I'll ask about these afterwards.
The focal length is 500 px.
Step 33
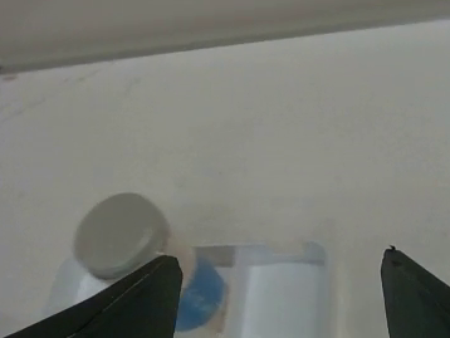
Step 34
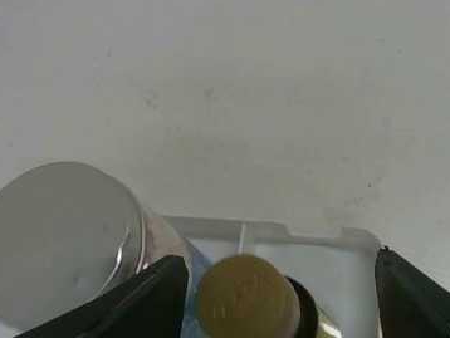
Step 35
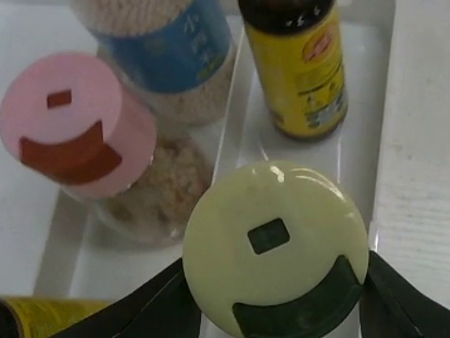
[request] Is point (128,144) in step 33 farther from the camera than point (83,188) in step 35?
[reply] Yes.
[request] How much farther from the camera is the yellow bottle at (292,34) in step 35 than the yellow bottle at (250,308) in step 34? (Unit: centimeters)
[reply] 4.2
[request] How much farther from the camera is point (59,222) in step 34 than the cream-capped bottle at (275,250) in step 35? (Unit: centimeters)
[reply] 5.7
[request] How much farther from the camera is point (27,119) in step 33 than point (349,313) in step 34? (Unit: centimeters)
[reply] 44.7
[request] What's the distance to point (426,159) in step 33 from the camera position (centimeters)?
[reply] 43.7
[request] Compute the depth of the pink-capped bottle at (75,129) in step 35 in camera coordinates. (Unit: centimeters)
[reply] 18.3
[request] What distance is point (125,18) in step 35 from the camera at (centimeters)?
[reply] 20.1
